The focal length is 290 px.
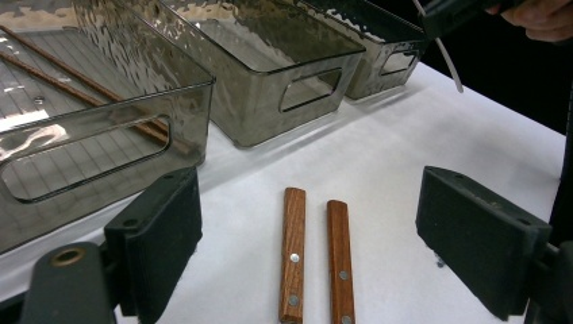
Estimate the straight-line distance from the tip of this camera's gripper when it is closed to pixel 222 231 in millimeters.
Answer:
107

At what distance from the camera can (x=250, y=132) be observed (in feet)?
0.813

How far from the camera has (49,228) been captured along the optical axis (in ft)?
0.543

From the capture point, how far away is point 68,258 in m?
0.062

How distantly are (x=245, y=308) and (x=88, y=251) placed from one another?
0.123m

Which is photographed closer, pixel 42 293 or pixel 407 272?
pixel 42 293

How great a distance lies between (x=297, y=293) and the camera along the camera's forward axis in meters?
0.171

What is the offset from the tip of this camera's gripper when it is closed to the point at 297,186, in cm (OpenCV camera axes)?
(0.0, 1.3, 13.2)

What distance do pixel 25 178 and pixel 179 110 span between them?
4.35 inches

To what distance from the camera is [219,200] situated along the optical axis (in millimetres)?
216

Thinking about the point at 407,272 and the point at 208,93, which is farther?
the point at 407,272

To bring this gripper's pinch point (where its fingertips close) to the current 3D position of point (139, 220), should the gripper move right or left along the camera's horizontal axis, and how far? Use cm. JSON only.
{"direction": "left", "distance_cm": 4.3}

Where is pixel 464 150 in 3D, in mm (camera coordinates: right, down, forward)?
(218, -14, 358)

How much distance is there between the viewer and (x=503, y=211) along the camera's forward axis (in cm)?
6.8

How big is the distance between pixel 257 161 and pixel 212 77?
0.286 ft

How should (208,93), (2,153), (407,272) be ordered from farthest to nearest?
1. (407,272)
2. (208,93)
3. (2,153)

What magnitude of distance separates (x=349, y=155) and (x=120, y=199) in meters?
0.201

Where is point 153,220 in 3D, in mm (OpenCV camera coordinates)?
(-31, 14, 69)

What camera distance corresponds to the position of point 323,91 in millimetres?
357

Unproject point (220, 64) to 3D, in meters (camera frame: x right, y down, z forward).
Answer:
(-0.051, -0.077, 0.228)

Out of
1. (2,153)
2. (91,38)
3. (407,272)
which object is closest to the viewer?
(2,153)

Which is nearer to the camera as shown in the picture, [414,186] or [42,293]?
[42,293]

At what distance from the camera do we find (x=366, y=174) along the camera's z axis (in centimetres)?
27.8

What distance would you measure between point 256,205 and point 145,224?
15.5 cm

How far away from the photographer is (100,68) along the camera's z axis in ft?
0.951

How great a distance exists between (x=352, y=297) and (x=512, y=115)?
484 mm

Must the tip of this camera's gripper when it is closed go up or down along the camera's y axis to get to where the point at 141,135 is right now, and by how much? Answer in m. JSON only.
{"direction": "up", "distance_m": 0.029}
